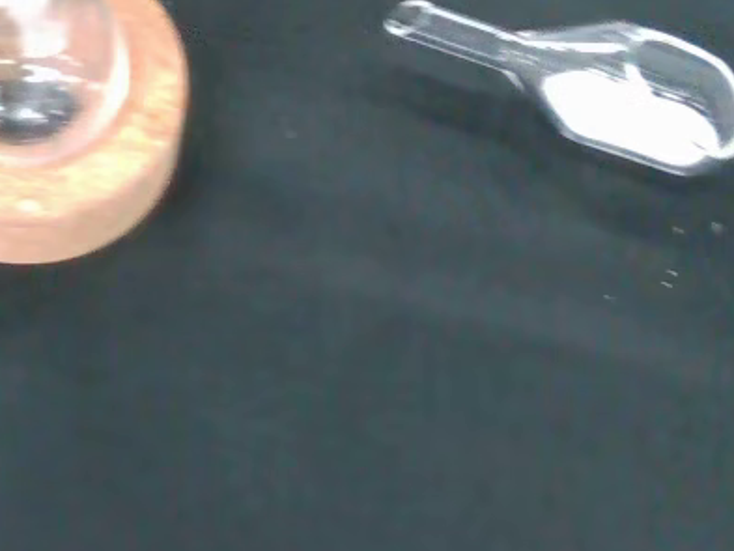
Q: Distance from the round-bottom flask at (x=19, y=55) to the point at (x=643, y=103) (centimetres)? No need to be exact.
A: 18 cm
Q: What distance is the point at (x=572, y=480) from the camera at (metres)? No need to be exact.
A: 0.30 m
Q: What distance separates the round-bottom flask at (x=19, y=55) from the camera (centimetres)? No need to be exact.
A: 25 cm
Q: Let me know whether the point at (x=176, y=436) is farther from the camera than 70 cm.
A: No
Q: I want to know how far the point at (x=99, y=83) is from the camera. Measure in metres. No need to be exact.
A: 0.27 m
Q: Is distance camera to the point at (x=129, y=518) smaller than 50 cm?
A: Yes
